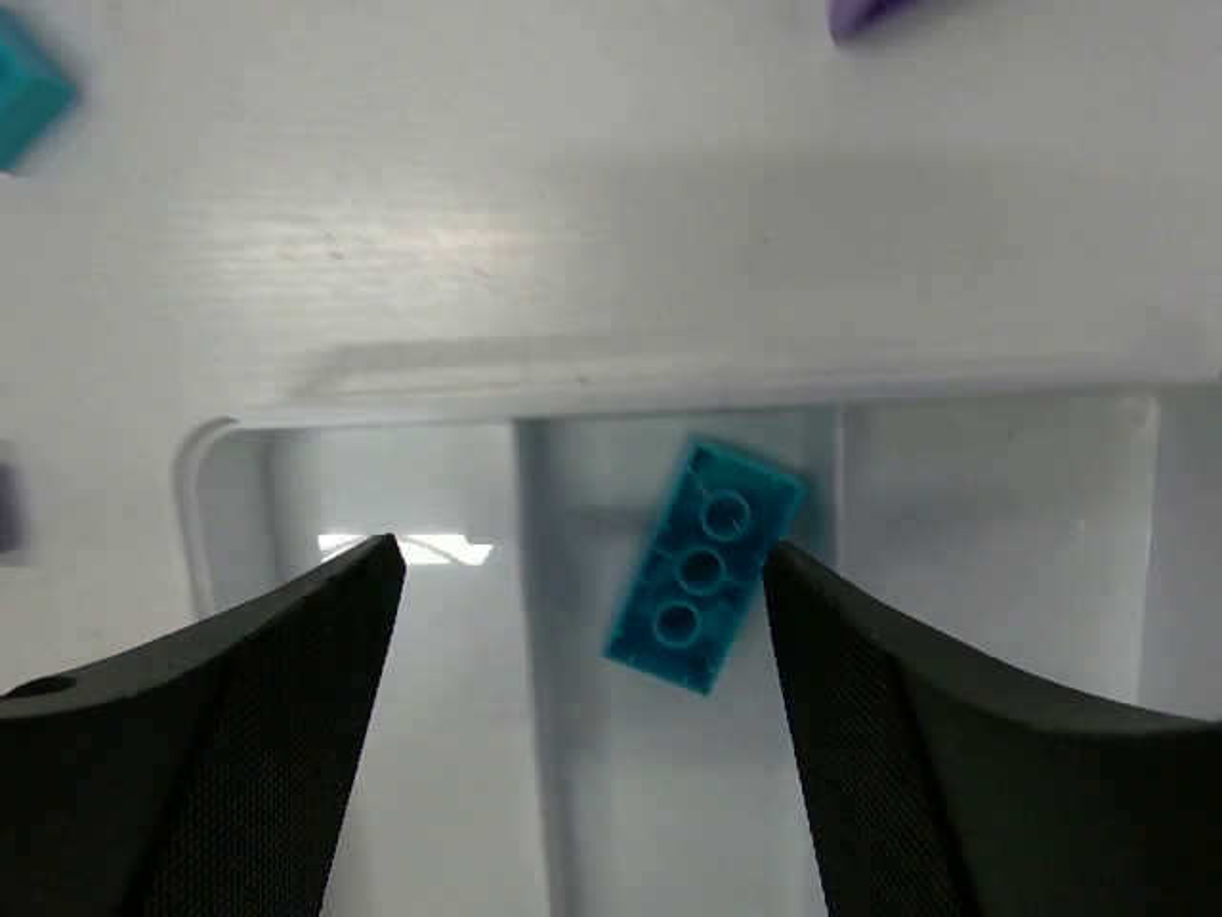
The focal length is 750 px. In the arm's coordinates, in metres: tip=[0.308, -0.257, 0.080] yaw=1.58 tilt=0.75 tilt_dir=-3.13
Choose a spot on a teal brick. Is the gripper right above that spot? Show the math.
Teal brick: pixel (701, 562)
Spot straight below the gripper: (589, 496)
Gap right in the image ≈ 0.031 m
Gap up in the image ≈ -0.014 m
Image right, in the arm's axes = (cos(yaw), sin(yaw)) = (cos(1.58), sin(1.58)) = (-0.009, 1.000)
Image up, in the arm's axes = (-sin(yaw), cos(yaw)) = (-1.000, -0.009)
Move = gap right × image right + gap up × image up = 0.031 × (-0.009, 1.000) + (-0.014) × (-1.000, -0.009) = (0.014, 0.031) m
New position = tip + move = (0.308, -0.257) + (0.014, 0.031) = (0.322, -0.226) m
Distance to move = √(0.014² + 0.031²) = 0.034 m
Lined up (within 0.02 m)? 0.034 ≥ 0.02, so no
